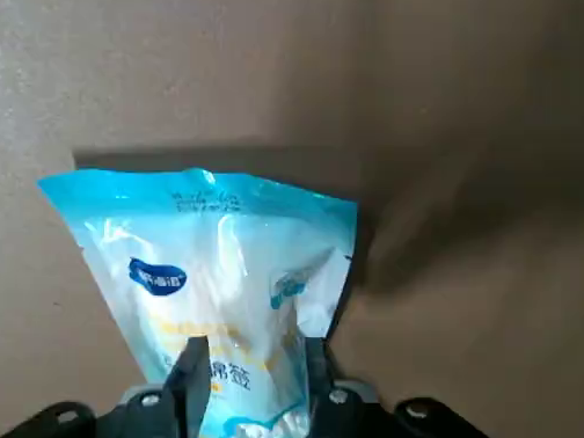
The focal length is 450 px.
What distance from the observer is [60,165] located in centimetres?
13.6

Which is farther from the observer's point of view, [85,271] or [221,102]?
[85,271]

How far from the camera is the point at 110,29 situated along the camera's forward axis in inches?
4.32

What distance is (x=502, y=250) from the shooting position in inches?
6.26

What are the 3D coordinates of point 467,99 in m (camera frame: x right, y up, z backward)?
(0.048, 0.033, -0.122)

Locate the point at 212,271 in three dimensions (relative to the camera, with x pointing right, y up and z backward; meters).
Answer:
(-0.027, -0.018, -0.152)

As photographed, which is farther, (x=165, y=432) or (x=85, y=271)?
(x=85, y=271)

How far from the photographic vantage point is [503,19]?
10.9cm

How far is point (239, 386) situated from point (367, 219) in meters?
0.09

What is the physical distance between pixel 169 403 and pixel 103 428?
16 millimetres

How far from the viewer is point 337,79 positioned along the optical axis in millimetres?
118

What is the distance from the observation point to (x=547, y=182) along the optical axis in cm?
14.0

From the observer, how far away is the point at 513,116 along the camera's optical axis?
0.13 meters

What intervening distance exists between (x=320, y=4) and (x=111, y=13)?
2.02 inches

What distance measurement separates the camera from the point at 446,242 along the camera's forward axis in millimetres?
156

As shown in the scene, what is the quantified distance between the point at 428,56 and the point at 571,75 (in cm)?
4.0

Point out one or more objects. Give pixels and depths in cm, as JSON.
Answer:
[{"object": "swabs", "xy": [225, 315], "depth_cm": 16.2}]
